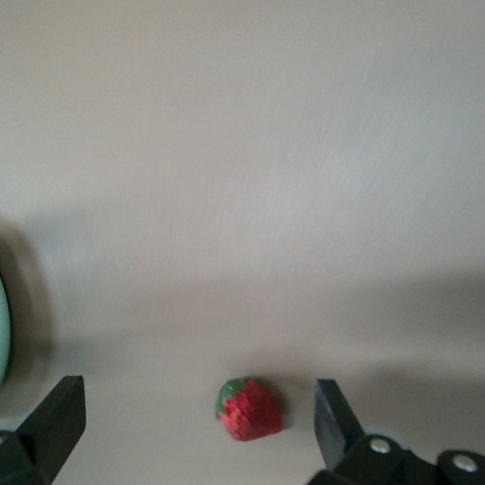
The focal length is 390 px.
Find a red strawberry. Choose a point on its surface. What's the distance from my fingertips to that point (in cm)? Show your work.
Where the fingertips would meet: pixel (203, 386), depth ≈ 16.4 cm
Red strawberry: pixel (248, 409), depth ≈ 21.9 cm
Forward = object depth − fingertip depth = 21.9 − 16.4 = 5.5 cm
Right of the fingertips ≈ 2.2 cm
Down from the fingertips ≈ 3.3 cm
Total distance = √(forward² + right² + down²) = √(5.5² + 2.2² + 3.3²) = 6.8 cm
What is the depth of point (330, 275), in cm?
20.9
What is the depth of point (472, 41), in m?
0.172
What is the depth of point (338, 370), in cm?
21.0
